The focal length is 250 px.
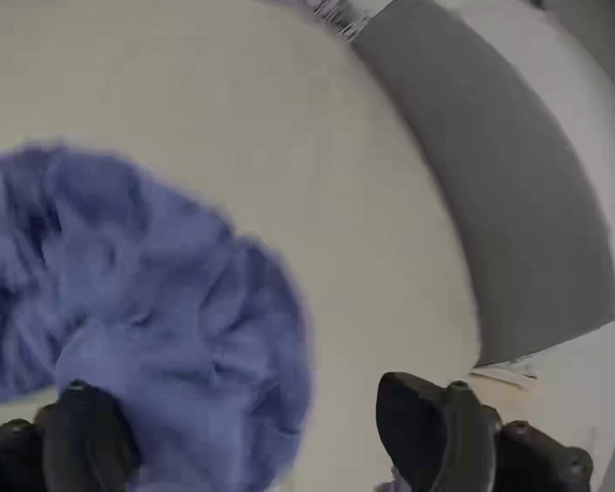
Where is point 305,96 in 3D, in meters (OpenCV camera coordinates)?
(0.007, -0.298, 0.444)

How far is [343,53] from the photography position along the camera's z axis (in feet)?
2.98

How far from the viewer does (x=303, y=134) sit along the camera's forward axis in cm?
37.8

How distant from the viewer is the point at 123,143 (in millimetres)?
183

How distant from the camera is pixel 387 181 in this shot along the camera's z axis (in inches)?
20.71

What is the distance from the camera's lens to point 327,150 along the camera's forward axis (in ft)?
1.33

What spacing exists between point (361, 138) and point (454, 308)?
1.529 ft

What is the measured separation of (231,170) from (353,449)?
1.184 ft

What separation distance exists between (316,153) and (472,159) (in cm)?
57.9

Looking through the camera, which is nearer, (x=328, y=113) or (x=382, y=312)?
(x=382, y=312)

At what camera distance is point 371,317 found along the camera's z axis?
0.33 metres

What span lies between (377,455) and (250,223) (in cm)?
34.9

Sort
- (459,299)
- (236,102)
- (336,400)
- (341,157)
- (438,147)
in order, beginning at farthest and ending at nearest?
(438,147)
(459,299)
(341,157)
(236,102)
(336,400)

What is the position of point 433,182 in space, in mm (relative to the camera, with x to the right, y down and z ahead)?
(423, -210, 752)

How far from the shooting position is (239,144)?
0.28m

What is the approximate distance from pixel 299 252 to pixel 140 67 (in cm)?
32.5

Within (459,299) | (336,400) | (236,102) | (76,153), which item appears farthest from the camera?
(459,299)

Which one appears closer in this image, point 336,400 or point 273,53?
point 336,400

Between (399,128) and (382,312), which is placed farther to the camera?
(399,128)

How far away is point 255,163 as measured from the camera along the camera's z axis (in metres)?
0.29

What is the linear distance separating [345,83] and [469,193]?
49.5 centimetres

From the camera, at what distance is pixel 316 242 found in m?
0.31

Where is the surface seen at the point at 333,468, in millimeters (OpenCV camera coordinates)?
(42, 248, 207)
